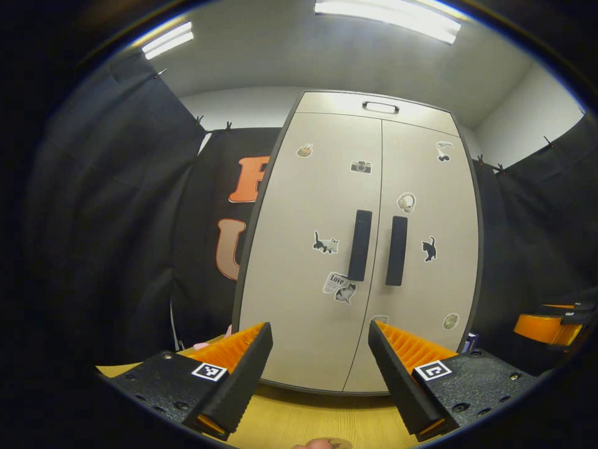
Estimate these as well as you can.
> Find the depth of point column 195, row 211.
97.1 centimetres
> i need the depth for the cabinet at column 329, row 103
50.8 centimetres
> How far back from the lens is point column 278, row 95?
176.6 centimetres
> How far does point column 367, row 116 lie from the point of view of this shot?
46.4 centimetres
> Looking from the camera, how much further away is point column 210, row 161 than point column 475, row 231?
76.0 centimetres
